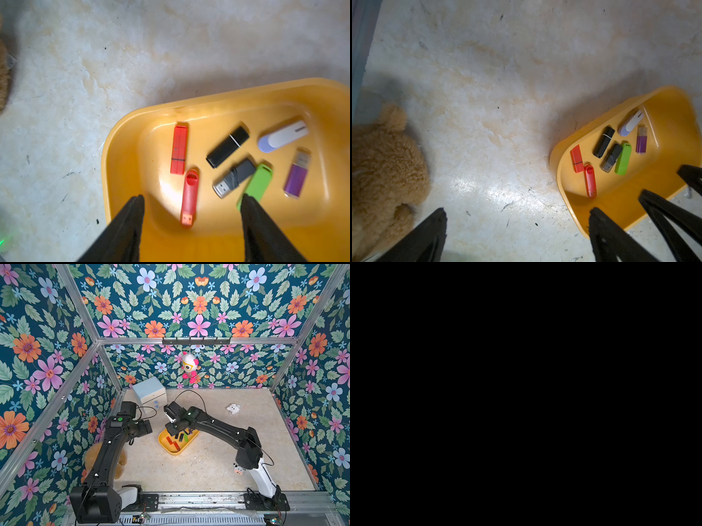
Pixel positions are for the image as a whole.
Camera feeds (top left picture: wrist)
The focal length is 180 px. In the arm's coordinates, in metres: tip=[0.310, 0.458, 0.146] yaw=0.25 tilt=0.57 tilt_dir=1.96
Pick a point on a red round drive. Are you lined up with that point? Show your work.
Red round drive: at (190, 183)
Where the gripper would land: (198, 163)
Error right in the image ≈ -0.009 m
Error up in the image ≈ -0.022 m
Image right, in the arm's axes = (cos(yaw), sin(yaw)) = (cos(0.25), sin(0.25)) = (0.969, 0.247)
Image up, in the arm's axes = (-sin(yaw), cos(yaw)) = (-0.247, 0.969)
Move = error right * image right + error up * image up = -0.009 * (0.969, 0.247) + (-0.022) * (-0.247, 0.969) = (-0.003, -0.024) m
New position = tip + move = (0.310, 0.458) + (-0.003, -0.024) = (0.307, 0.434) m
Length of the move = sqrt((-0.003)^2 + (-0.024)^2) = 0.024 m
Lined up (within 0.02 m)? 0.024 >= 0.02, so no
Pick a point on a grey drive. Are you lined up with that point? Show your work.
Grey drive: at (234, 177)
Where the gripper would land: (198, 163)
Error right in the image ≈ 0.043 m
Error up in the image ≈ -0.013 m
Image right, in the arm's axes = (cos(yaw), sin(yaw)) = (cos(0.25), sin(0.25)) = (0.969, 0.247)
Image up, in the arm's axes = (-sin(yaw), cos(yaw)) = (-0.247, 0.969)
Move = error right * image right + error up * image up = 0.043 * (0.969, 0.247) + (-0.013) * (-0.247, 0.969) = (0.045, -0.002) m
New position = tip + move = (0.310, 0.458) + (0.045, -0.002) = (0.355, 0.456) m
Length of the move = sqrt(0.045^2 + (-0.002)^2) = 0.045 m
Lined up (within 0.02 m)? 0.045 >= 0.02, so no
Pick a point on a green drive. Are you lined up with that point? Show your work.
Green drive: at (259, 181)
Where the gripper would land: (198, 163)
Error right in the image ≈ 0.069 m
Error up in the image ≈ -0.016 m
Image right, in the arm's axes = (cos(yaw), sin(yaw)) = (cos(0.25), sin(0.25)) = (0.969, 0.247)
Image up, in the arm's axes = (-sin(yaw), cos(yaw)) = (-0.247, 0.969)
Move = error right * image right + error up * image up = 0.069 * (0.969, 0.247) + (-0.016) * (-0.247, 0.969) = (0.071, 0.002) m
New position = tip + move = (0.310, 0.458) + (0.071, 0.002) = (0.381, 0.460) m
Length of the move = sqrt(0.071^2 + 0.002^2) = 0.071 m
Lined up (within 0.02 m)? 0.071 >= 0.02, so no
